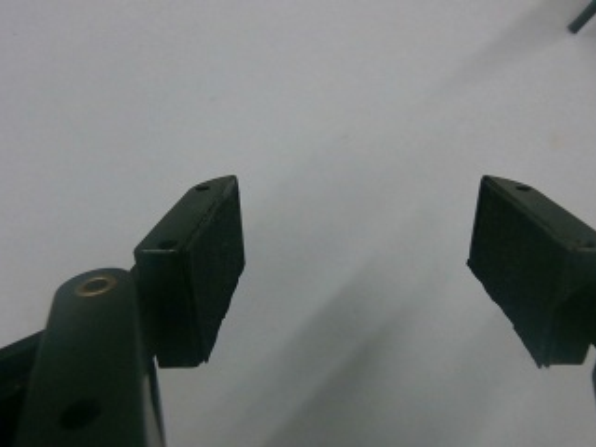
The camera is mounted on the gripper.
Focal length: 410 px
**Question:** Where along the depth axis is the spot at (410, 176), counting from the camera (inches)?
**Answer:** It's 6.3 inches away.

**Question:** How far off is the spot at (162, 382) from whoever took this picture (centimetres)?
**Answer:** Roughly 12.8 centimetres from the viewpoint.

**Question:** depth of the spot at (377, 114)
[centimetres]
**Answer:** The camera is 17.8 centimetres from the spot at (377, 114).

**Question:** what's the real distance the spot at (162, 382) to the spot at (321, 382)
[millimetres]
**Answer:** The distance is about 49 millimetres.

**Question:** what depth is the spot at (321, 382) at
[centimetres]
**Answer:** That's 12.4 centimetres.

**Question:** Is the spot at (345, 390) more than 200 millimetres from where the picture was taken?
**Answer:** no

